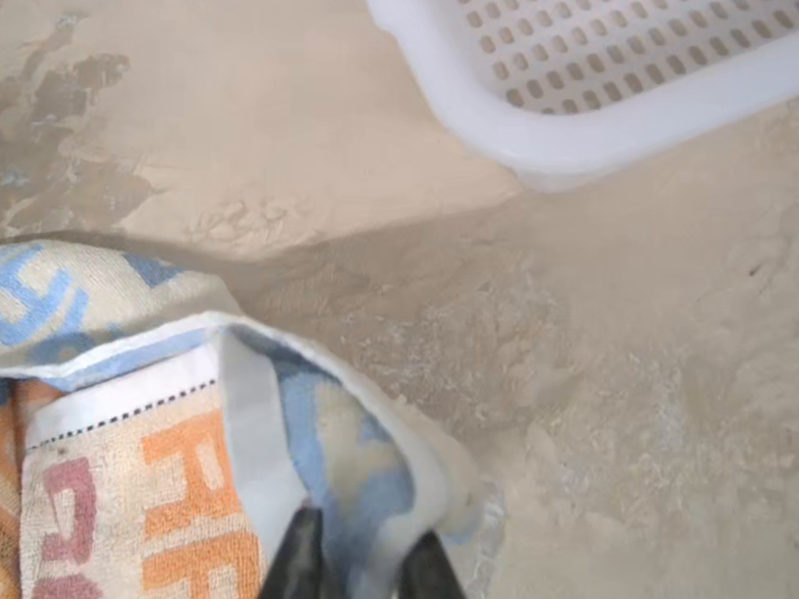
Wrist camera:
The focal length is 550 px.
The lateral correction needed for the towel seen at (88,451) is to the left.
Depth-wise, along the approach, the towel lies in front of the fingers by 10 cm.
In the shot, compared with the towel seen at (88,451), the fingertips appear lower.
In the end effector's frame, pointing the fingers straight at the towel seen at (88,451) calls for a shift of 11 cm left and 9 cm down.
